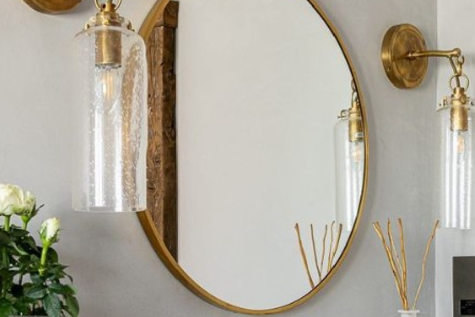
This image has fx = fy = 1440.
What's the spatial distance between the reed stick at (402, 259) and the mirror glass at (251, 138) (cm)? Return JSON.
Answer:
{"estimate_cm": 47.2}
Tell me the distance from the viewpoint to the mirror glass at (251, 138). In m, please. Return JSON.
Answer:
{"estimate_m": 2.374}
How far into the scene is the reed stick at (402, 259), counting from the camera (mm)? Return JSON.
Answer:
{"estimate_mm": 2707}
